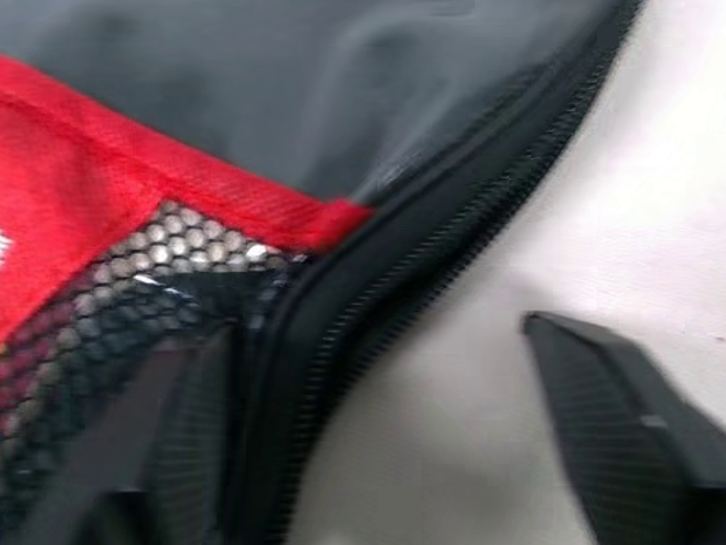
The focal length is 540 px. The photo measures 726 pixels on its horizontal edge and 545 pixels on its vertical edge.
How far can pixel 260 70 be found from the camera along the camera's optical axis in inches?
4.72

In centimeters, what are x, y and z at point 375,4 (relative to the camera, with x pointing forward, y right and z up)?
(12.7, 0.3, 6.2)

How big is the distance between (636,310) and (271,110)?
3.45 inches

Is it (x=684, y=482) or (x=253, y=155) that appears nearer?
(x=684, y=482)

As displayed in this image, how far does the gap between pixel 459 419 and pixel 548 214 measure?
5.0 cm

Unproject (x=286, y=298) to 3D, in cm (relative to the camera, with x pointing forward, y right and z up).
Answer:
(9.5, -1.4, -0.5)

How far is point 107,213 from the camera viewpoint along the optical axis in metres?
0.106

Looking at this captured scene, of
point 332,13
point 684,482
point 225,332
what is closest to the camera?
point 684,482

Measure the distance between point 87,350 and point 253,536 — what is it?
4.5cm

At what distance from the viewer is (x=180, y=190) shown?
0.107 metres

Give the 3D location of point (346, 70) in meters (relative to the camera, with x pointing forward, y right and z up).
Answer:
(0.118, -0.004, 0.044)

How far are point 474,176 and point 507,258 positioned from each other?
2.5 cm

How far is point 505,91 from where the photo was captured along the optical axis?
0.108 m

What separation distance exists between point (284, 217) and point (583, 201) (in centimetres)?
6.9

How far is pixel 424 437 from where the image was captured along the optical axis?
0.106 meters

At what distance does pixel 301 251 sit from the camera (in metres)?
0.099

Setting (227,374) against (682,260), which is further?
(682,260)

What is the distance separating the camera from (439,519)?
0.101m

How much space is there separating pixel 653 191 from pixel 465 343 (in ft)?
0.189

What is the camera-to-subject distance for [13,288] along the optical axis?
10.0cm

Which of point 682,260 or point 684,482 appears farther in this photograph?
point 682,260

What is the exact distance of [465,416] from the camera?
0.108 m

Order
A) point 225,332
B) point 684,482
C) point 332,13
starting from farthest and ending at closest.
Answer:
point 332,13 > point 225,332 > point 684,482
